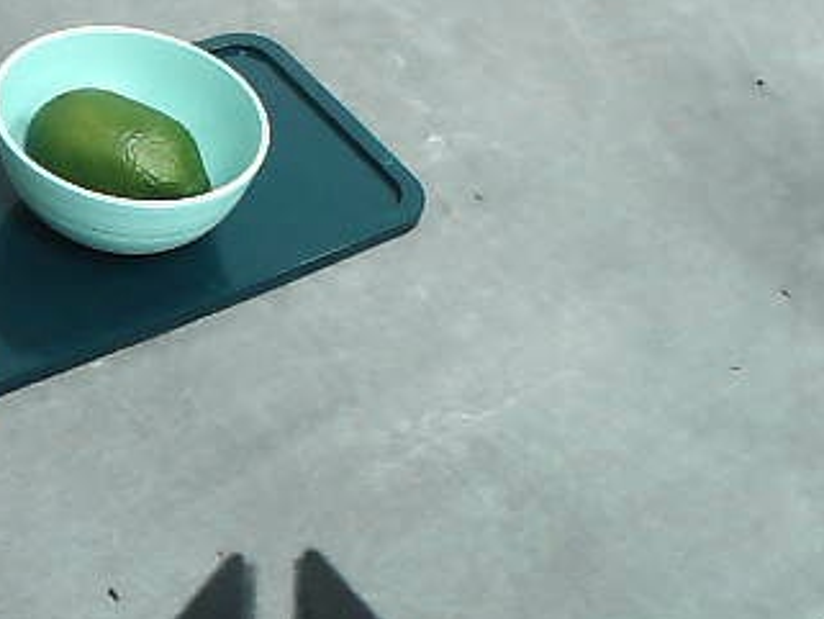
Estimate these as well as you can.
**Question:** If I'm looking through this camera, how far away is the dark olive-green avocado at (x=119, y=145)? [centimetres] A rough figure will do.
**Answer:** ~50cm

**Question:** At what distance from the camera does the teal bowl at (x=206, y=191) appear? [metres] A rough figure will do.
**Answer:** ~0.52m

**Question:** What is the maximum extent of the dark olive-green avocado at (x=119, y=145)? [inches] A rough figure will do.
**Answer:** ~3in

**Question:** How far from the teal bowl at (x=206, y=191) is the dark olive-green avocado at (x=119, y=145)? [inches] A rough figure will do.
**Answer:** ~2in

